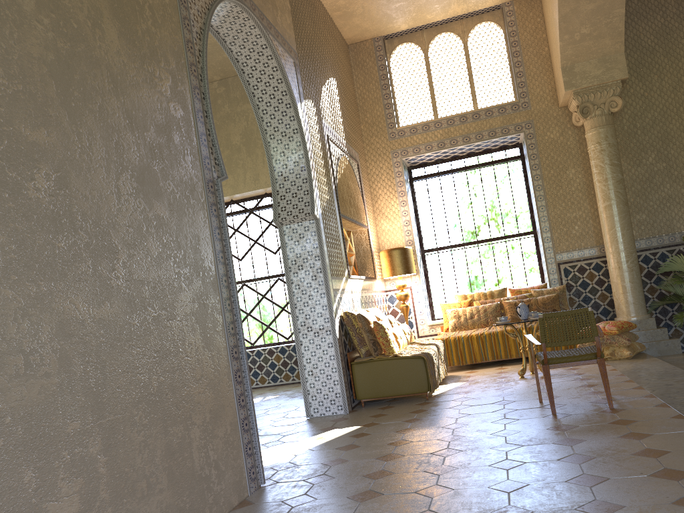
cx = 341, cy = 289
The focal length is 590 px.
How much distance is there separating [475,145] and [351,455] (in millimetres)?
9411

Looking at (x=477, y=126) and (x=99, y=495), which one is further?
(x=477, y=126)

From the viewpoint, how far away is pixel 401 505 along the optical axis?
4701 millimetres

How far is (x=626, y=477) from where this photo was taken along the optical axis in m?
4.54

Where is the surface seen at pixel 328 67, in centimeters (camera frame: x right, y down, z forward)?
(-27, -444, 1183)

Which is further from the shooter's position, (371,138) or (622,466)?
(371,138)

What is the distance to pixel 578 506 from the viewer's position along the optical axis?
4124 mm

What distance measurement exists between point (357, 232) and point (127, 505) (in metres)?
9.51

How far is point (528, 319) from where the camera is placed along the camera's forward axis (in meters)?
10.1

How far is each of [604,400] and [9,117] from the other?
6.98m

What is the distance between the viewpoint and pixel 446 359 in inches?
491

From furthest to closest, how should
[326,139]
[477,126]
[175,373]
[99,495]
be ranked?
[477,126] > [326,139] > [175,373] > [99,495]

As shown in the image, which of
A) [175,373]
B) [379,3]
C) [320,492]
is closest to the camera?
[175,373]

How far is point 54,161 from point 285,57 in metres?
6.07

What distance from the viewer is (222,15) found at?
7.76m

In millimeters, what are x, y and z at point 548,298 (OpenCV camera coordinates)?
(4367, 199, 12533)

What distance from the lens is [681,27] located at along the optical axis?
1253cm

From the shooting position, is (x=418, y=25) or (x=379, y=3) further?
(x=418, y=25)

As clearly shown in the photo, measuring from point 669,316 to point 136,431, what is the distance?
1194 cm

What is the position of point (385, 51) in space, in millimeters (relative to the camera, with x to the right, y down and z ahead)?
(1063, -5791, 14363)

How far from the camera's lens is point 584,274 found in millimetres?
13020

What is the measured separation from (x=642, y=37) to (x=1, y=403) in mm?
14026

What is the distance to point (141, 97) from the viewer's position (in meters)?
4.87
